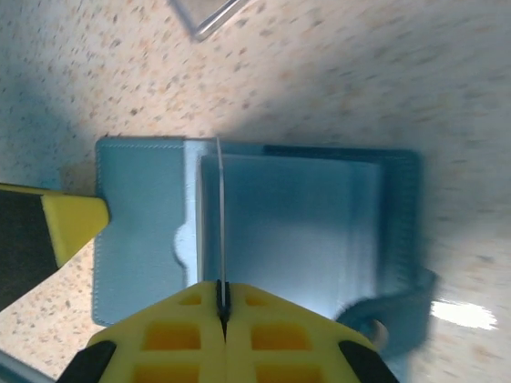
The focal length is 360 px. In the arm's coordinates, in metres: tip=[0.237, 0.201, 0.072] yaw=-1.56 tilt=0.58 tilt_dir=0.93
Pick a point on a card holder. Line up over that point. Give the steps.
Card holder: at (292, 221)
Spot straight below the gripper: (293, 239)
Offset right in the picture ≈ 0.000 m
Offset up in the picture ≈ 0.008 m
Picture right, in the arm's axes = (cos(yaw), sin(yaw)) = (cos(-1.56), sin(-1.56)) = (0.011, -1.000)
Picture up, in the arm's axes = (-sin(yaw), cos(yaw)) = (1.000, 0.011)
Move = offset right × picture right + offset up × picture up = 0.000 × (0.011, -1.000) + 0.008 × (1.000, 0.011) = (0.008, 0.000) m
New position = tip + move = (0.237, 0.201) + (0.008, 0.000) = (0.245, 0.201) m
Length of the move = √(0.008² + 0.000²) = 0.008 m
Already lined up (within 0.02 m)? 0.008 < 0.02, so yes
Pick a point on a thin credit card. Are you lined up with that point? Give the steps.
Thin credit card: at (218, 214)
Spot straight below the gripper: (293, 239)
Offset right in the picture ≈ -0.036 m
Offset up in the picture ≈ 0.006 m
Picture right, in the arm's axes = (cos(yaw), sin(yaw)) = (cos(-1.56), sin(-1.56)) = (0.011, -1.000)
Picture up, in the arm's axes = (-sin(yaw), cos(yaw)) = (1.000, 0.011)
Move = offset right × picture right + offset up × picture up = -0.036 × (0.011, -1.000) + 0.006 × (1.000, 0.011) = (0.006, 0.036) m
New position = tip + move = (0.237, 0.201) + (0.006, 0.036) = (0.243, 0.237) m
Length of the move = √(0.006² + 0.036²) = 0.036 m
Lined up (within 0.02 m)? 0.036 ≥ 0.02, so no
